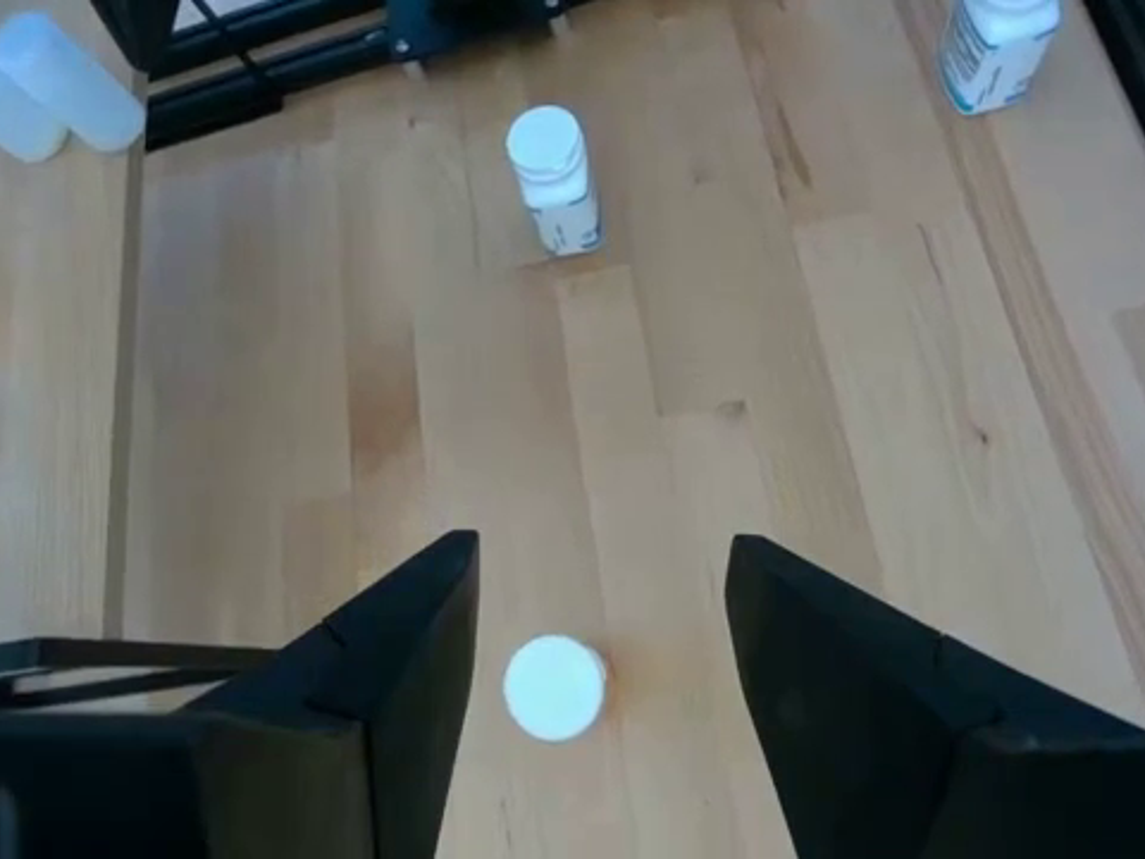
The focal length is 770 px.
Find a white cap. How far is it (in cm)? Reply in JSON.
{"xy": [554, 678], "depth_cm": 34.4}
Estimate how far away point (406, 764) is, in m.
0.070
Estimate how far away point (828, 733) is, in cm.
7.4
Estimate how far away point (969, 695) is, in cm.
6.0
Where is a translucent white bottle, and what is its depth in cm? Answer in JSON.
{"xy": [44, 60], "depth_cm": 33.9}
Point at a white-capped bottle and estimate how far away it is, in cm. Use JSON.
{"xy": [998, 34], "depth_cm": 38.9}
